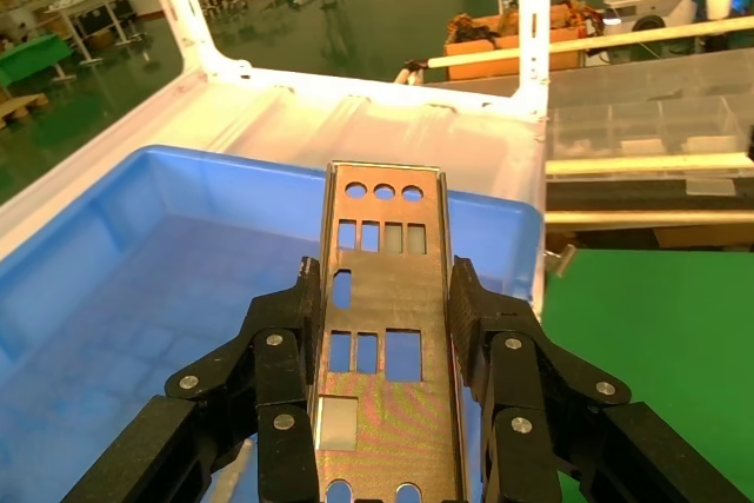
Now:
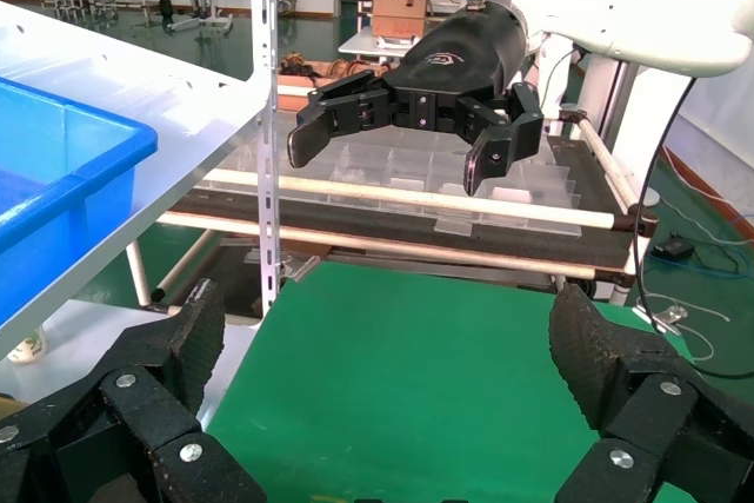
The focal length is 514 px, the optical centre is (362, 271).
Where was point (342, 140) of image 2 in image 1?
[552, 107]
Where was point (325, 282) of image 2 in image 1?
[588, 274]
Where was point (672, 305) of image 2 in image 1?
out of view
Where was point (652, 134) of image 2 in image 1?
out of view
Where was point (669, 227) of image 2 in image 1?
out of view
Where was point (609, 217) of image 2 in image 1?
out of view
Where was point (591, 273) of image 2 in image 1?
out of view
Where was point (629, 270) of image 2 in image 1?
out of view
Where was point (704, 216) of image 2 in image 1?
out of view
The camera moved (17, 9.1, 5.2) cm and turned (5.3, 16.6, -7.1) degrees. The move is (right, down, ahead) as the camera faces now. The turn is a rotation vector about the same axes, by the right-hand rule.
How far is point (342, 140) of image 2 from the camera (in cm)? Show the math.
Match in image 1: (552, 107)
Lens distortion: small
With the camera's turn undone = (552, 107) rotated by (-5.3, -16.6, 7.1) degrees = (407, 180)
Shift in x = 407 - 342 = 65 px
Pixels from centre = 407 - 362 = 45 px
Depth = (focal length * move right - pixels from centre * move ahead) / shift = (514 * 17 - 45 * 5.2) / 65 = (8738 - 234) / 65 = 8504 / 65 = 130.8 cm
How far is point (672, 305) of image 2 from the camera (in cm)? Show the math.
Match in image 1: out of view, so can't triangulate
Estimated depth: about 231.7 cm
